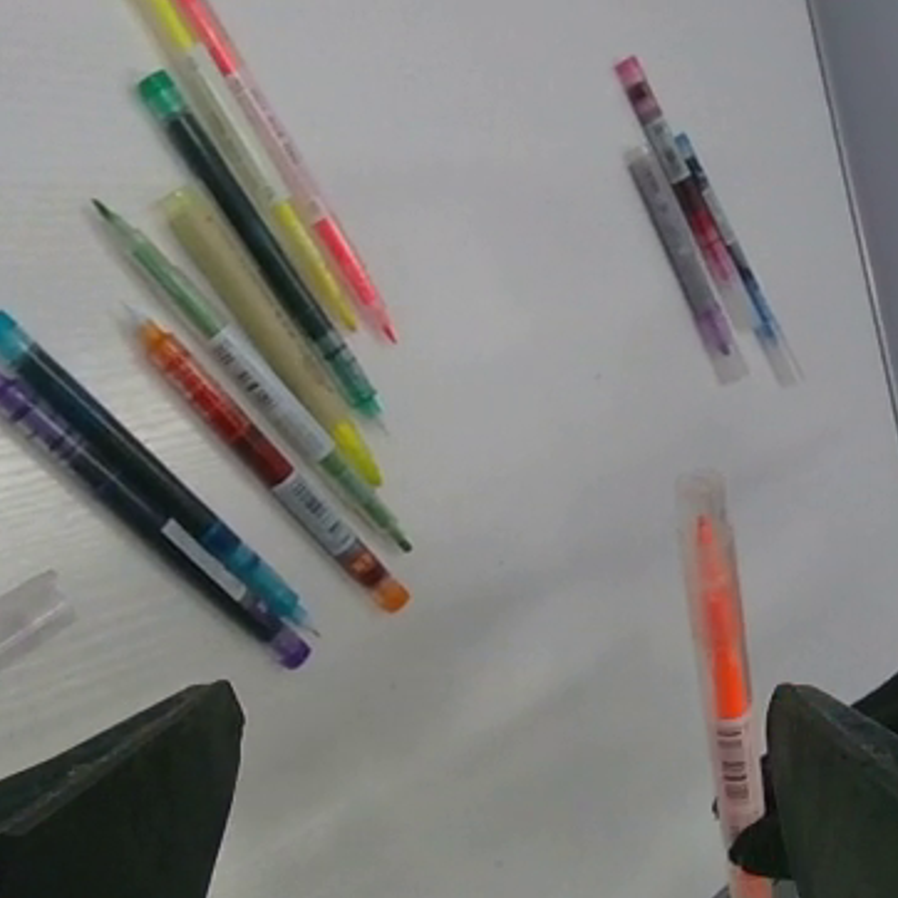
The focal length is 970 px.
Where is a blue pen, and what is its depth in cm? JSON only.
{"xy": [1, 333], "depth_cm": 23.8}
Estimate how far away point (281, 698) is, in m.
0.292
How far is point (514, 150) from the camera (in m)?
0.383
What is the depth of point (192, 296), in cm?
27.4
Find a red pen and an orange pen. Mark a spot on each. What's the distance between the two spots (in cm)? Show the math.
Red pen: pixel (177, 365), depth ≈ 27.0 cm
Orange pen: pixel (718, 589), depth ≈ 17.4 cm
Offset in the image plane ≈ 14.7 cm
Depth offset = 27.0 − 17.4 = 9.6 cm
Straight-line distance = √(offset in the image plane² + depth offset²) = √(14.7² + 9.6²) = 17.6 cm
